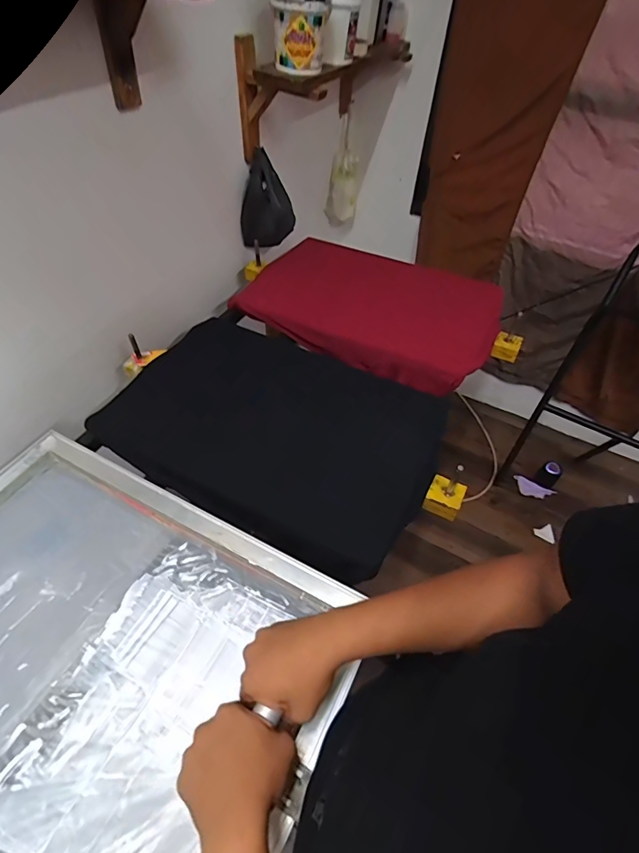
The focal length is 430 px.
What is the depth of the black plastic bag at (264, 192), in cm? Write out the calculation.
Endpoints: (263, 148), (262, 248)
Physical size: about 27.5 cm
Size in the image = sqrt((263 - 262)^2 + (248 - 148)^2) = 100 px
Depth = focal length * physical size / size in the image = 430 * 27.5 / 100 = 118.2 cm
